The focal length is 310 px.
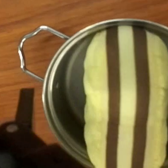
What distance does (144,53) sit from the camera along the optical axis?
16.4 centimetres

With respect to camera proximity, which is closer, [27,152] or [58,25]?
[27,152]

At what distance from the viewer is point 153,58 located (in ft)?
0.539

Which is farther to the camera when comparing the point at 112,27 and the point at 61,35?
the point at 61,35

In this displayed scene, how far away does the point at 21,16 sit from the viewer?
22.0 cm

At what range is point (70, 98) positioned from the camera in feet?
0.650

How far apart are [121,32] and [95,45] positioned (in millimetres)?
16

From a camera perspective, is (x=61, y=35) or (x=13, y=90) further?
(x=13, y=90)

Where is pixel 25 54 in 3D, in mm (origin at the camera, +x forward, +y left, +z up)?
(229, 44, 22)

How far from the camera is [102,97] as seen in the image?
163mm

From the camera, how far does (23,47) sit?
0.228m

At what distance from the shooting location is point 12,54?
0.230 metres

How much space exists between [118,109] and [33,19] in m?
0.097

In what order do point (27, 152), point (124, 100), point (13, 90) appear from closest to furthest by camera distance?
point (27, 152) → point (124, 100) → point (13, 90)

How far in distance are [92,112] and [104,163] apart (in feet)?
0.096

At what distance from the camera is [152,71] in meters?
0.163

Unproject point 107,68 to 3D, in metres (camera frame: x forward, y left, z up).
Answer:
(0.164, -0.012, 0.008)

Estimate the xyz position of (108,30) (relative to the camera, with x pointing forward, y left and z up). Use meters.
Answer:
(0.171, -0.013, 0.029)

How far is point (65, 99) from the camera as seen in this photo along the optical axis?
19.6 centimetres

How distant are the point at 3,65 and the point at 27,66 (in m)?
0.020

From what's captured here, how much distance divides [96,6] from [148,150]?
9.8cm

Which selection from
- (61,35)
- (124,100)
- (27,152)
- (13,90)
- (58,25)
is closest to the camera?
(27,152)

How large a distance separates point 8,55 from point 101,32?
89mm
